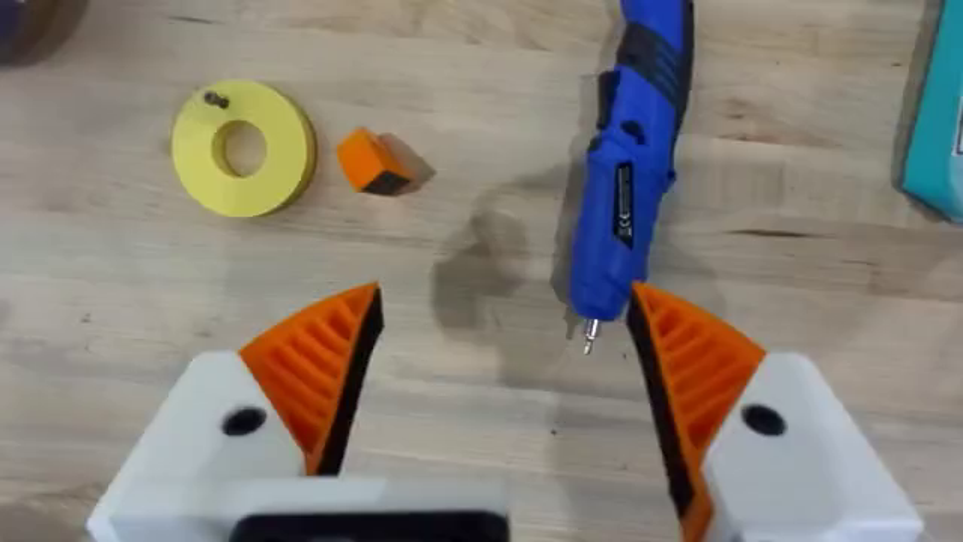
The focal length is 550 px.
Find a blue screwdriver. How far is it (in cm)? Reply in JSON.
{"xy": [632, 166], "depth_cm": 32.7}
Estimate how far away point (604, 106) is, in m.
0.338
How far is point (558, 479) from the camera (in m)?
0.389
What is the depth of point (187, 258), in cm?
38.2
